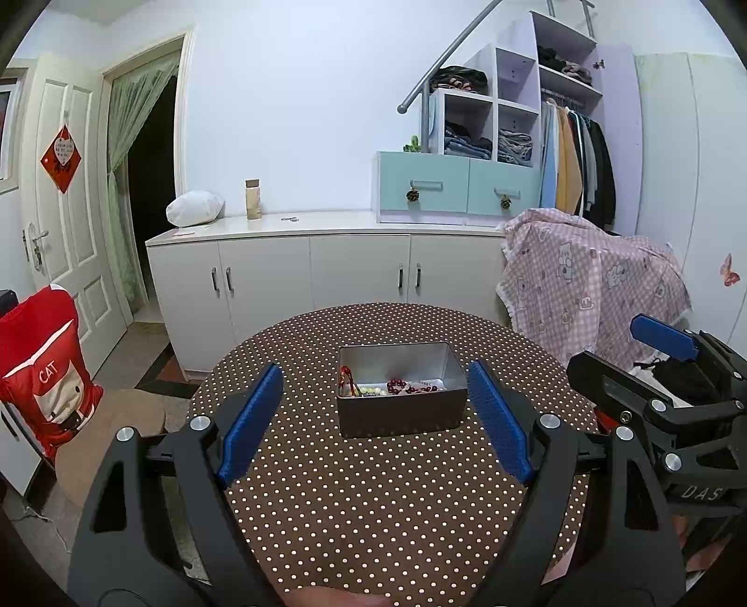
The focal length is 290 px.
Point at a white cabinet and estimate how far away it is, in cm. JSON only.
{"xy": [327, 276], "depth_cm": 108.7}
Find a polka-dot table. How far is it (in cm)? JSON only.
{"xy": [374, 504], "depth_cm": 21.4}
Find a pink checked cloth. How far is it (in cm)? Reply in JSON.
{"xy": [588, 280], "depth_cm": 68.6}
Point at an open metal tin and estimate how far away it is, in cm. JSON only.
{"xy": [402, 413], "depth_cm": 28.1}
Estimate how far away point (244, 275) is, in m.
1.054
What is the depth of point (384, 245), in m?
1.061
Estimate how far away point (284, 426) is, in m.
0.302
